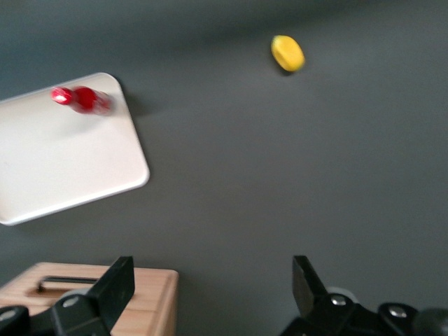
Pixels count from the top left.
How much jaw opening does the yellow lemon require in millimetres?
57 mm

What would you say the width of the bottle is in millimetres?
50 mm

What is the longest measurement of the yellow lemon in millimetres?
85 mm

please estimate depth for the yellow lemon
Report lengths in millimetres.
584 mm

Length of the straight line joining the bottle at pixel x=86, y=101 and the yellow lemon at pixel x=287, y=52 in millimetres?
422 mm

